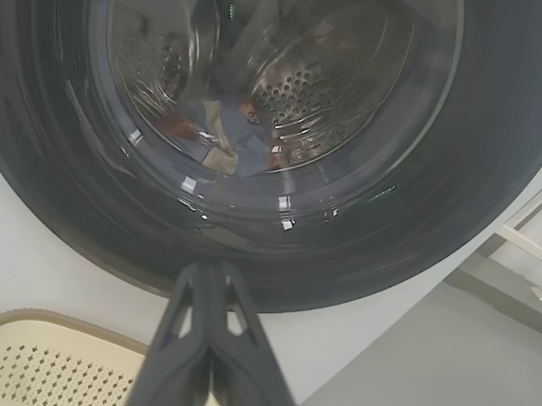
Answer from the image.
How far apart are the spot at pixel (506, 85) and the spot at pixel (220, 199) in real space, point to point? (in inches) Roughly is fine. About 10 in
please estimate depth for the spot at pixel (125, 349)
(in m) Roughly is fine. About 0.46 m
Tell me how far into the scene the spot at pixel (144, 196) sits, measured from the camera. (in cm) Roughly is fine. About 39 cm
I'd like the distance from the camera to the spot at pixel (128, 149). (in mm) About 382 mm
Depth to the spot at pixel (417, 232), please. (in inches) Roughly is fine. About 17 in
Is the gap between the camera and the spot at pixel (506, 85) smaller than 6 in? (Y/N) N
